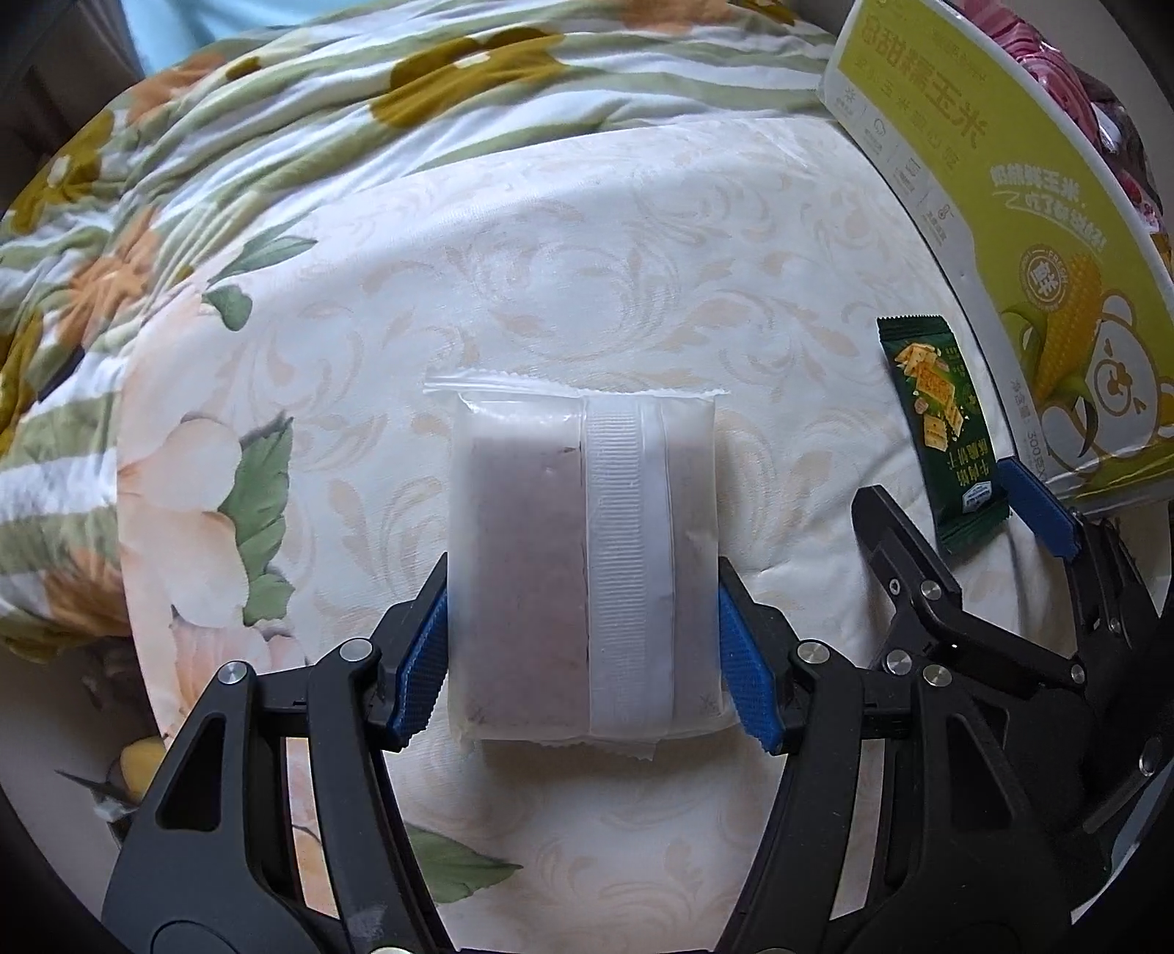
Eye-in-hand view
Report the depth value at the flowered green-striped quilt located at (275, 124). Reply in plain English. Answer: The camera is separated from the flowered green-striped quilt by 0.405 meters.
Tell me the width of the pale translucent packet in the real world. Reply in plain English. Answer: From the image, the width of the pale translucent packet is estimated at 0.058 meters.
